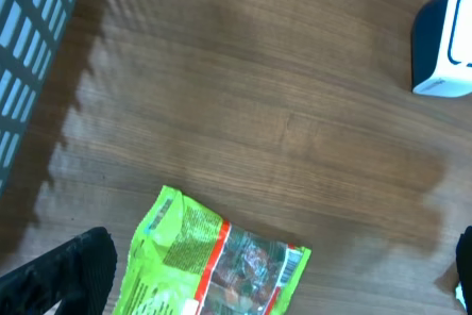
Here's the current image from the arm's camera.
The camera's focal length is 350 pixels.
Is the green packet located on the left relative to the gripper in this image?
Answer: Yes
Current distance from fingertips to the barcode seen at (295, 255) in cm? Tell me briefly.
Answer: roughly 28.2 centimeters
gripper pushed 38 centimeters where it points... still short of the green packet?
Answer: No
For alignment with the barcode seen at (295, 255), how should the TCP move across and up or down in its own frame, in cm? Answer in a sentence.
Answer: You'd move 0.7 centimeters to the right and 20.8 centimeters down.
